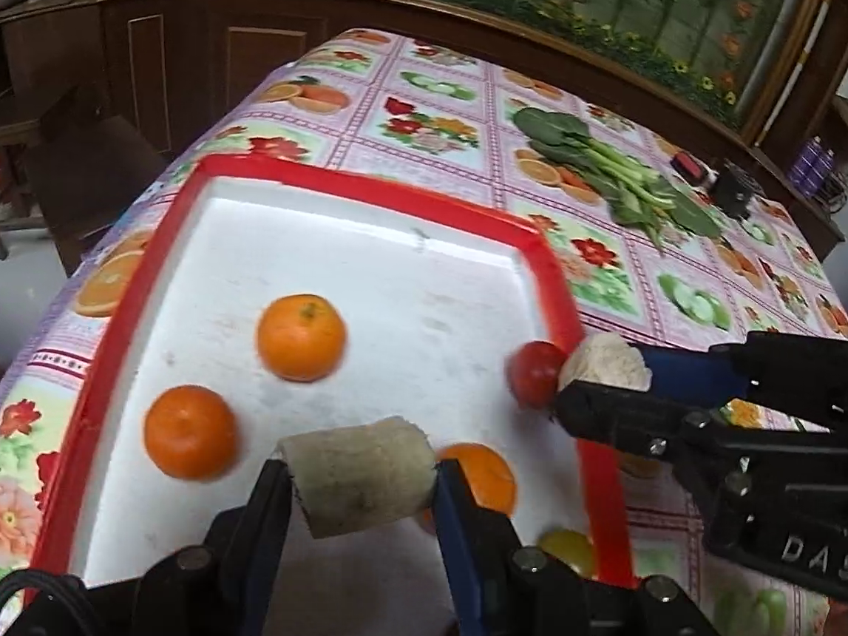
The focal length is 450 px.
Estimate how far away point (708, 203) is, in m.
0.44
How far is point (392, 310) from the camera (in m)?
0.22
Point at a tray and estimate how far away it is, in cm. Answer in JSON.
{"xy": [550, 268], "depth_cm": 23.6}
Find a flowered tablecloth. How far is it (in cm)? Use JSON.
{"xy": [439, 120], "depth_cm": 37.6}
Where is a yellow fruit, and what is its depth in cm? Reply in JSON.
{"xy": [568, 549], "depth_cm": 14.9}
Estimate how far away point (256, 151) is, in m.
0.28
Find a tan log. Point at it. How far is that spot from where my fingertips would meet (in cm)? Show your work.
Where the fingertips would meet: at (358, 473), depth ≈ 13.1 cm
Tan log: at (365, 476), depth ≈ 10.7 cm
Forward = object depth - fingertip depth = 10.7 - 13.1 = -2.4 cm
Right of the fingertips ≈ 0.2 cm
Down from the fingertips ≈ -0.5 cm
Straight-line distance = √(forward² + right² + down²) = √((-2.4)² + 0.2² + (-0.5)²) = 2.5 cm
